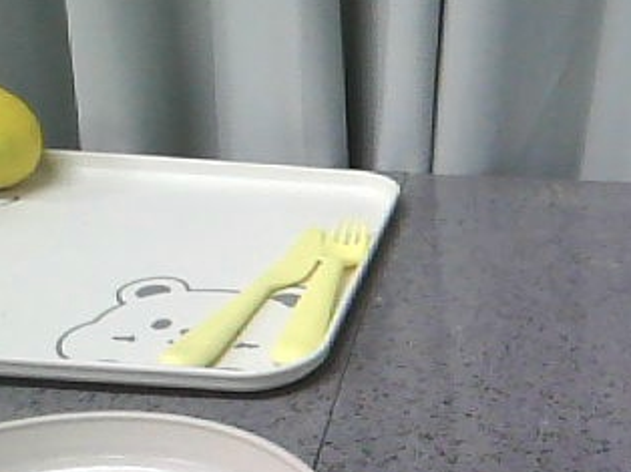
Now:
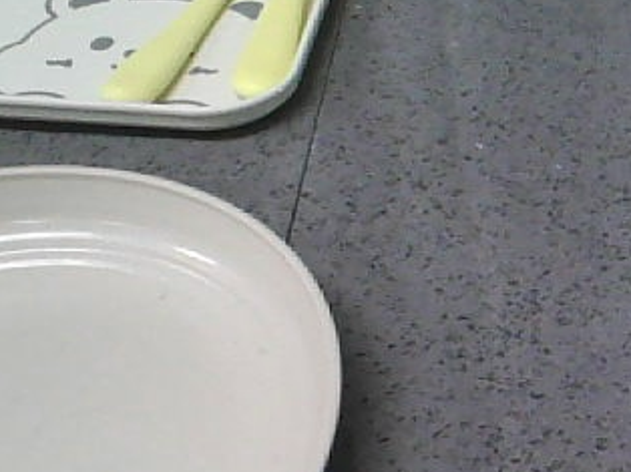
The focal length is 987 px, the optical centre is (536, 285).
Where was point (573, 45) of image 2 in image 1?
[560, 329]
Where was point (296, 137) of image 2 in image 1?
[323, 398]
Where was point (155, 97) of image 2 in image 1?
[204, 365]
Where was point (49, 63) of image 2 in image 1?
[115, 338]
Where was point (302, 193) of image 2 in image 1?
[325, 442]
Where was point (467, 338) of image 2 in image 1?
out of view
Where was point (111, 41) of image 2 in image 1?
[169, 322]
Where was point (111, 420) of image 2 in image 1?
out of view
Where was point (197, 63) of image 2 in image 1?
[242, 339]
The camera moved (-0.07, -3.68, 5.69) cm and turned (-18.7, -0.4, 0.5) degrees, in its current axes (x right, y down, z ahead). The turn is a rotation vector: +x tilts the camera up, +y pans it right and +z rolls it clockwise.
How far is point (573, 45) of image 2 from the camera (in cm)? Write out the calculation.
Same point in image 1: (560, 329)
Lens distortion: small
Corrected for the turn = (560, 329) rotated by (18.7, 0.4, -0.5) degrees = (567, -1)
Shift in y = -1 - 45 = -46 px
Pixels from centre = -1 - 285 = -286 px
Depth = (focal length * move down - pixels from centre * move ahead) / shift = (987 * (-3.68) - (-286) * 5.69) / (-46) = (-3632.16 - (-1627.34)) / (-46) = -2004.82 / (-46) = 43.6 cm
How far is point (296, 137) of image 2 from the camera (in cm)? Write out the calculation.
Same point in image 1: (323, 398)
Lens distortion: small
Corrected for the turn = (323, 398) rotated by (18.7, 0.4, -0.5) degrees = (326, 74)
Shift in y = 74 - 137 = -63 px
Pixels from centre = 74 - 285 = -211 px
Depth = (focal length * move down - pixels from centre * move ahead) / shift = (987 * (-3.68) - (-211) * 5.69) / (-63) = (-3632.16 - (-1200.59)) / (-63) = -2431.57 / (-63) = 38.6 cm
